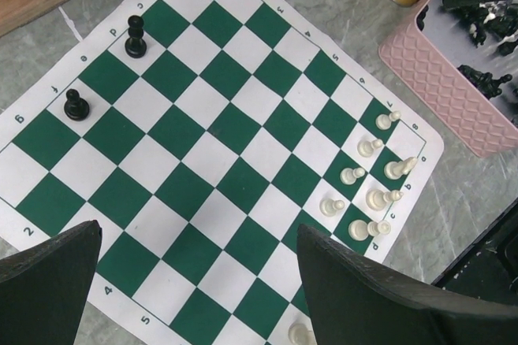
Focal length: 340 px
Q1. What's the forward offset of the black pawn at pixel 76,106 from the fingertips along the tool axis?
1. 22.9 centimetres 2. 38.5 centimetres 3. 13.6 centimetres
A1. 3.

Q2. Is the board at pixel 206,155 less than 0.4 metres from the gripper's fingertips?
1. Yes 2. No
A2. 1.

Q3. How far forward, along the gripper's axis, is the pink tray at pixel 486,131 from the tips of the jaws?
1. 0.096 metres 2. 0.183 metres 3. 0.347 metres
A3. 2.

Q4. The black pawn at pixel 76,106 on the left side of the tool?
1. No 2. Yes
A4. 2.

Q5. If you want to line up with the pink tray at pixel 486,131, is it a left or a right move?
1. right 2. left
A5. 1.

